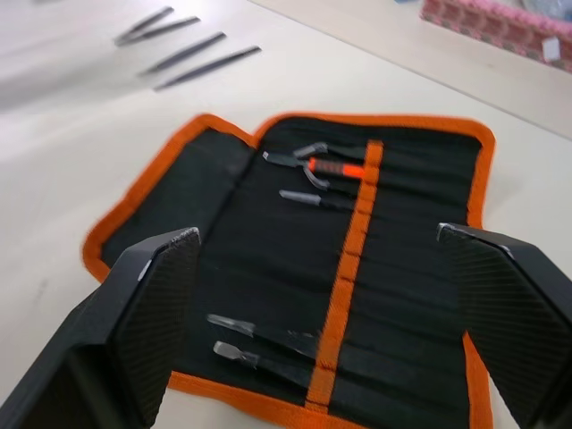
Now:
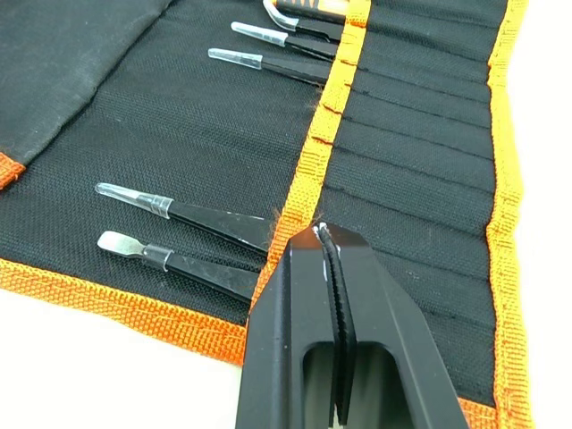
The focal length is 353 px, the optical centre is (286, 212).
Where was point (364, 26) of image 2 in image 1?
[375, 185]
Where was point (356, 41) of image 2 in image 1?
[369, 197]
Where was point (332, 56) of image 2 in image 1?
[352, 210]
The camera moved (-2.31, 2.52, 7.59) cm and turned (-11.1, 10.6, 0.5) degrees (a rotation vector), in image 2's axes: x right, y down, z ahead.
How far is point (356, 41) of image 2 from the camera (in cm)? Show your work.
In image 1: (369, 197)
Lens distortion: small
Without the rotation = (369, 197) rotated by (11.1, -10.6, -0.5) degrees = (303, 128)
Shift in y = 128 - 41 = 87 px
Pixels from centre = 128 - 212 = -84 px
Depth = (focal length × move down - pixels from centre × move ahead) / shift = (353 × 2.52 - (-84) × 7.59) / 87 = (889.56 - (-637.56)) / 87 = 1527.12 / 87 = 17.6 cm
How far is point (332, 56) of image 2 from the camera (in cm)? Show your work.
In image 1: (352, 210)
Lens distortion: small
Without the rotation = (352, 210) rotated by (11.1, -10.6, -0.5) degrees = (286, 141)
Shift in y = 141 - 56 = 85 px
Pixels from centre = 141 - 212 = -71 px
Depth = (focal length × move down - pixels from centre × move ahead) / shift = (353 × 2.52 - (-71) × 7.59) / 85 = (889.56 - (-538.89)) / 85 = 1428.45 / 85 = 16.8 cm
